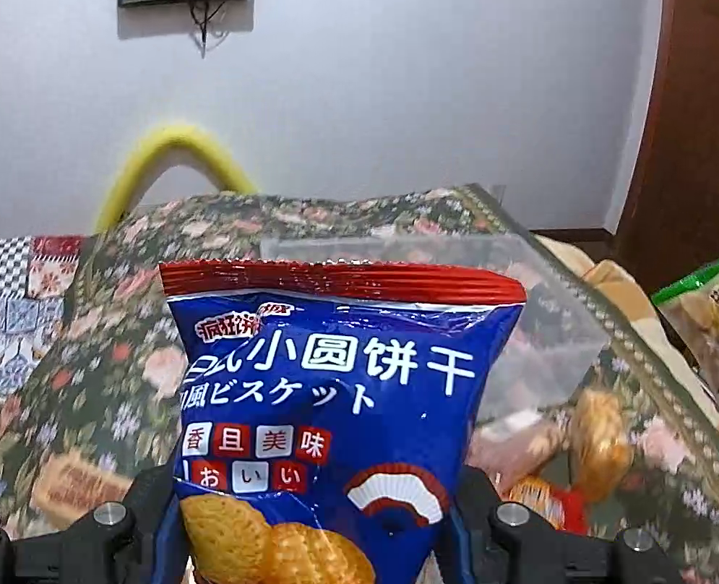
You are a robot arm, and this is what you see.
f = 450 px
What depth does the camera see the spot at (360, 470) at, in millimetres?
78 mm
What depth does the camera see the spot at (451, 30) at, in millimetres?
1384 mm
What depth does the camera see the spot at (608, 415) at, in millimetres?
279 mm
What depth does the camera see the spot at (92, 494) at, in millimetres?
197 mm
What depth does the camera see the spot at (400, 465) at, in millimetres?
78 mm
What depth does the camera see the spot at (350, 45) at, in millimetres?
1307 mm
